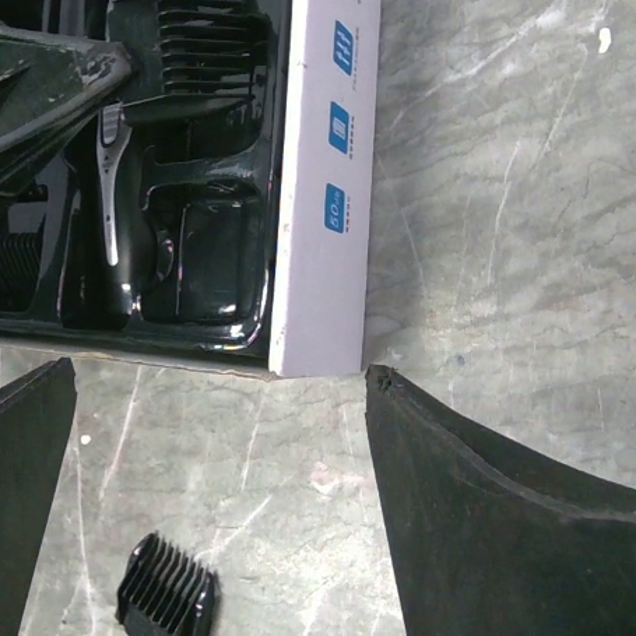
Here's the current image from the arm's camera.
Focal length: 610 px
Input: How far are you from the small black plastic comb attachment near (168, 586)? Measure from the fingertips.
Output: The straight-line distance between the gripper tips and the small black plastic comb attachment near (168, 586) is 17 cm.
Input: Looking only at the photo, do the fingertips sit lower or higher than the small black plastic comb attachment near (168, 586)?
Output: In the photo, the fingertips appear higher than the small black plastic comb attachment near (168, 586).
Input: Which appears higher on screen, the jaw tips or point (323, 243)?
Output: Point (323, 243) is higher in the photo.
